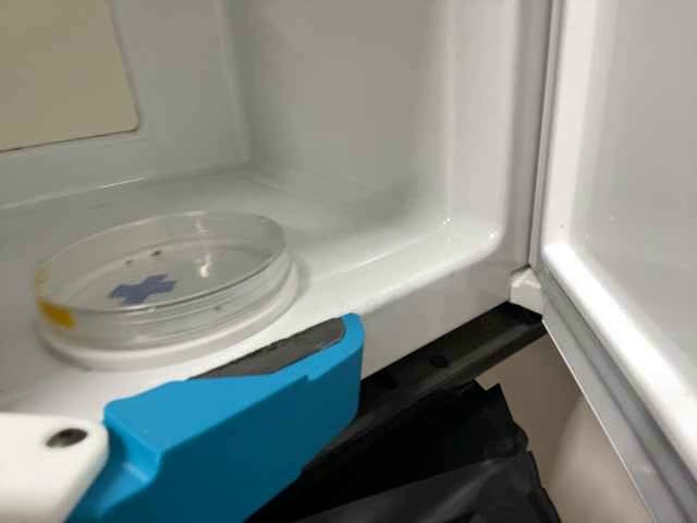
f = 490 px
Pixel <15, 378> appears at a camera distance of 17.2 centimetres.
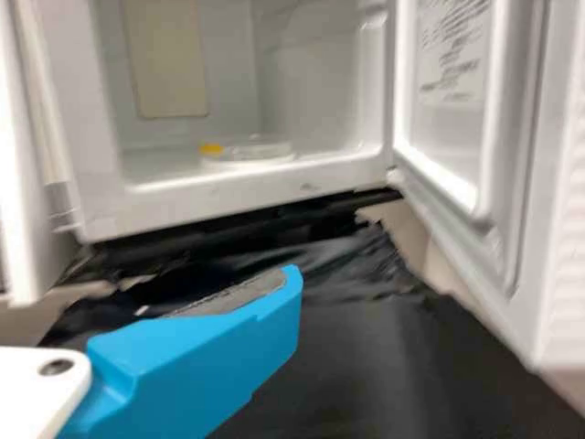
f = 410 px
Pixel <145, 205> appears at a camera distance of 31.5 centimetres.
